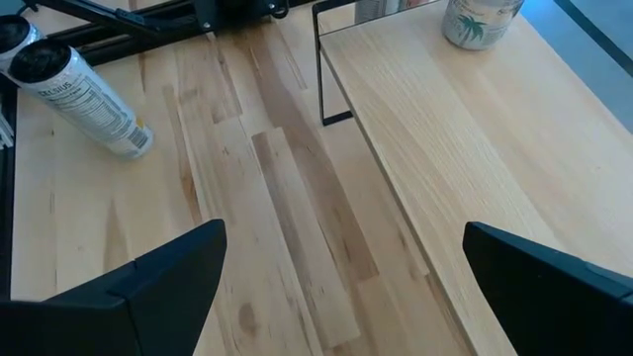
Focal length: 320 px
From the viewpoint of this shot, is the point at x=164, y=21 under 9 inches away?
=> No
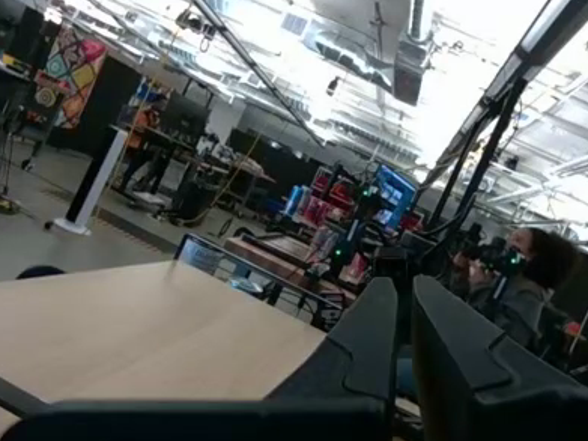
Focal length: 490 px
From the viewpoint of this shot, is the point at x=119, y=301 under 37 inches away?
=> Yes
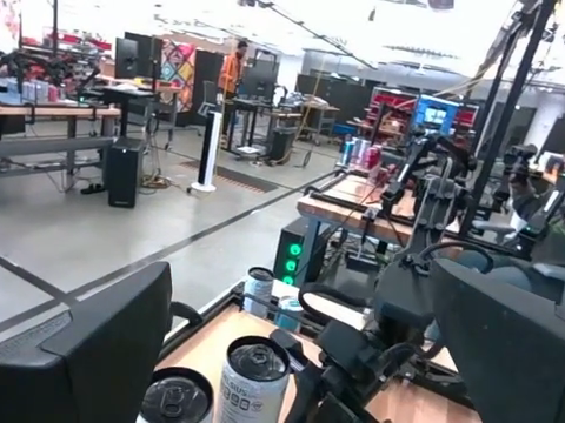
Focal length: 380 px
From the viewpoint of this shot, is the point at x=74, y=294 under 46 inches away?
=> No
